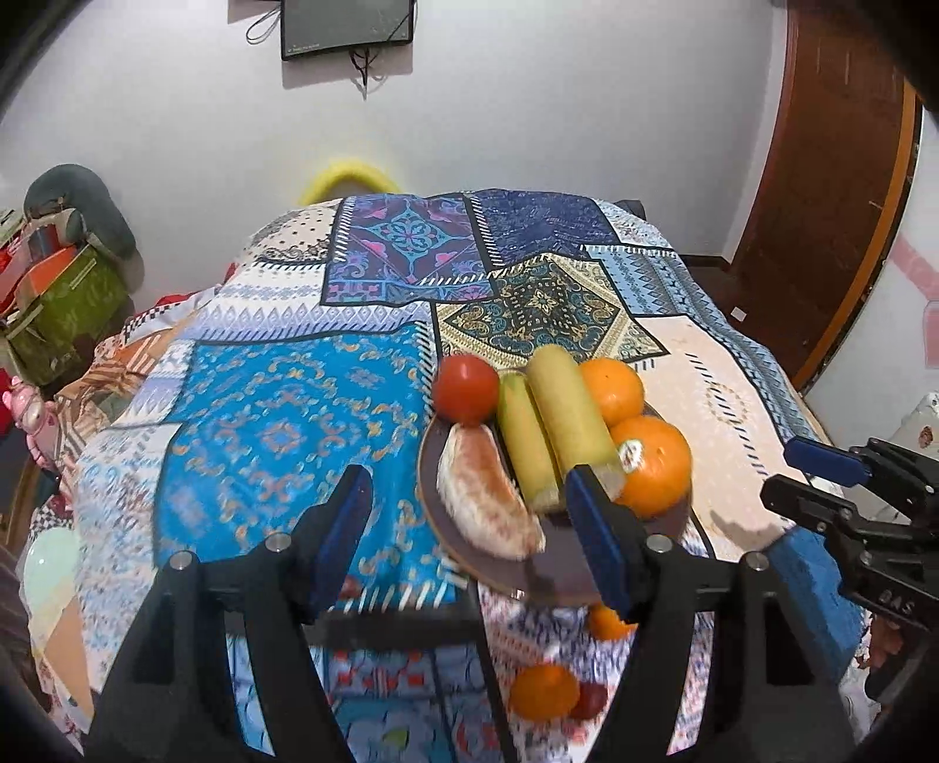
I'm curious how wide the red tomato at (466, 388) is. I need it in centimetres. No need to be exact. 4 cm.
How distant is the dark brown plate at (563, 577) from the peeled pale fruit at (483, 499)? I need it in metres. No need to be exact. 0.07 m.
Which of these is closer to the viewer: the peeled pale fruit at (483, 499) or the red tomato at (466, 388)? The peeled pale fruit.
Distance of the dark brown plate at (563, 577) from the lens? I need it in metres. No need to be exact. 0.18 m.
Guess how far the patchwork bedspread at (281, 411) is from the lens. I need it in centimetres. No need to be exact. 26 cm.
